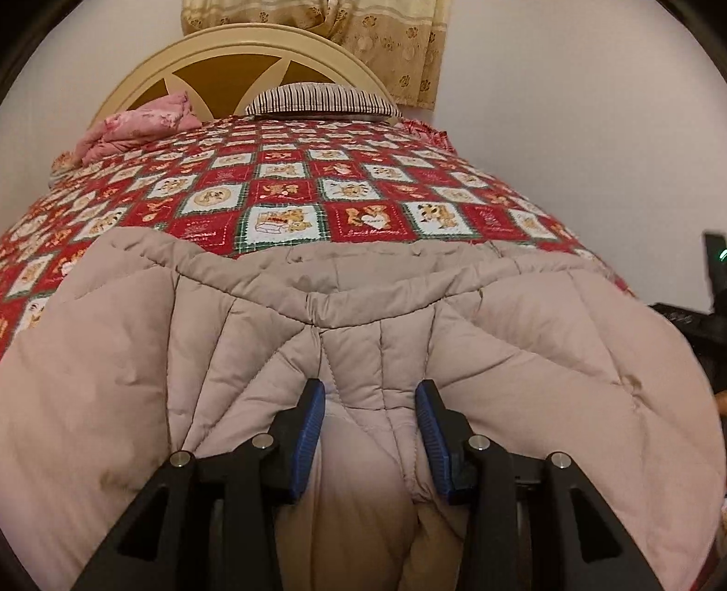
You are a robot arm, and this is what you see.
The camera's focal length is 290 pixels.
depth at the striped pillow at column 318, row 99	90 centimeters.
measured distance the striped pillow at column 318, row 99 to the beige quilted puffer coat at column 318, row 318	109 centimeters.
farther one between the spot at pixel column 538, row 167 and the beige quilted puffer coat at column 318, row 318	The spot at pixel column 538, row 167.
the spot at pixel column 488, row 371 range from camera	13 centimeters.
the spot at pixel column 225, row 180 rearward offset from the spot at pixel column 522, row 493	30 centimeters.
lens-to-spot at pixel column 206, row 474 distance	6 centimeters.
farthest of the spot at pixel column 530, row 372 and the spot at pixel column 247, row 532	The spot at pixel column 530, row 372.
